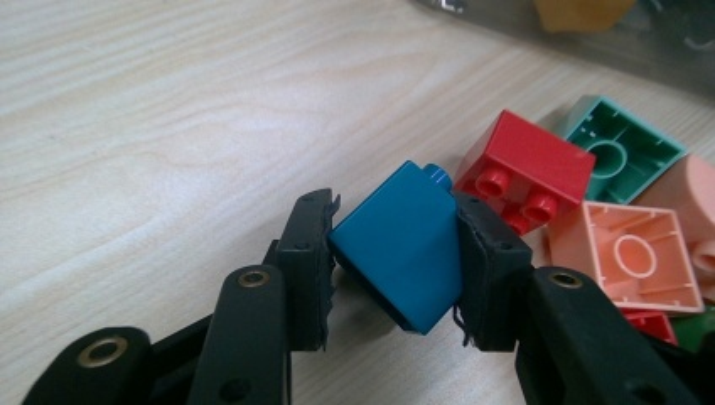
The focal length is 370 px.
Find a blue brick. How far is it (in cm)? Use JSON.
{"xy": [400, 245], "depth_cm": 8.8}
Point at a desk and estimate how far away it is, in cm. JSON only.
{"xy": [154, 127], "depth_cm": 13.2}
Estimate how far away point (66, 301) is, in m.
0.109
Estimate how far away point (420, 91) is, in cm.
15.1
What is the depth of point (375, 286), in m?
0.084
